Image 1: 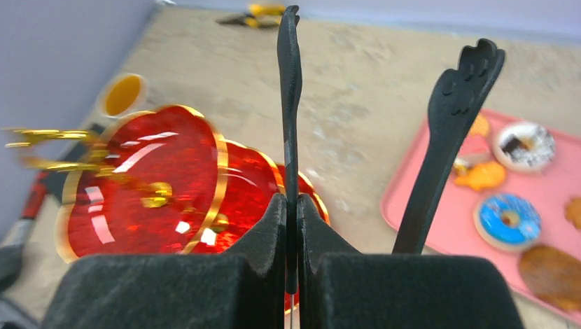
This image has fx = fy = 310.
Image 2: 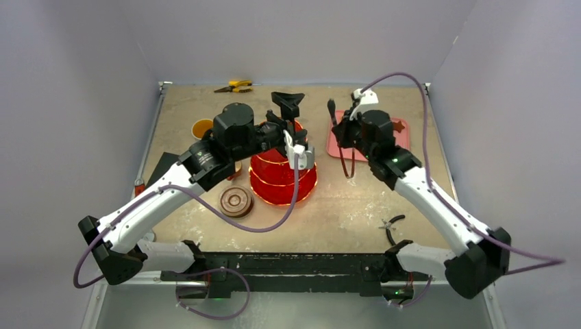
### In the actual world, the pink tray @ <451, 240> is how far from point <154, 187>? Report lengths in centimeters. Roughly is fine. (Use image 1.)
About 36 centimetres apart.

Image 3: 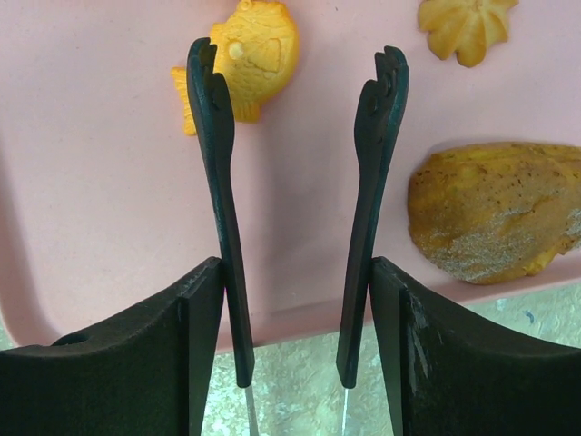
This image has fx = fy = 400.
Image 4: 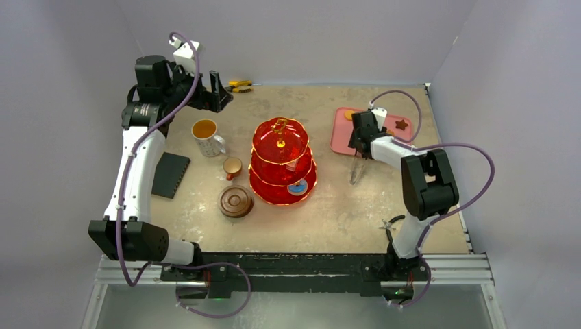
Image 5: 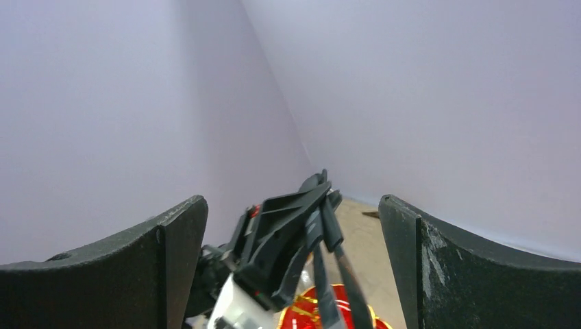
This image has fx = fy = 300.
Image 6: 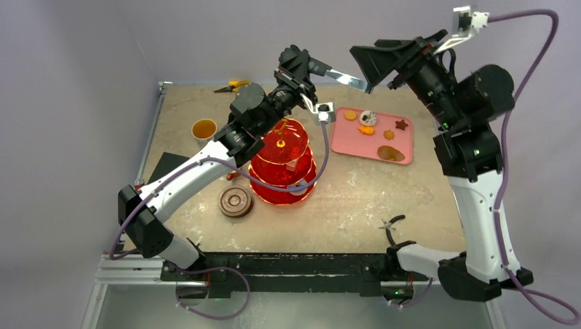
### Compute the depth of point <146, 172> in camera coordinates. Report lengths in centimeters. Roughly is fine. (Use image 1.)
28 centimetres, roughly.

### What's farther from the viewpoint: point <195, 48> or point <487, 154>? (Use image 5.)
Point <195, 48>, by depth.

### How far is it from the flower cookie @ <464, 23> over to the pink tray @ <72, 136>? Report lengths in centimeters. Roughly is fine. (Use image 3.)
Close to 18 centimetres.

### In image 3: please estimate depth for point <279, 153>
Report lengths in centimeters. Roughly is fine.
Depth: 17 centimetres.

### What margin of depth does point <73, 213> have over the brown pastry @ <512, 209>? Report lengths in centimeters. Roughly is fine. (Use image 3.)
By about 2 centimetres.

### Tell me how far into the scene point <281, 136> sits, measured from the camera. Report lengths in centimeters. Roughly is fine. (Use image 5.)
I'd say 101 centimetres.

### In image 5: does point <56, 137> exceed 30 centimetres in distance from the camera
yes

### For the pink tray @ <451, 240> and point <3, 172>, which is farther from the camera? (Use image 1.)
Probably point <3, 172>.

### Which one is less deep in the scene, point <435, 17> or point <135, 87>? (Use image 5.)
That's point <435, 17>.

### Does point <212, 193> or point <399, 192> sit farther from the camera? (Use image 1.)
I think point <399, 192>.

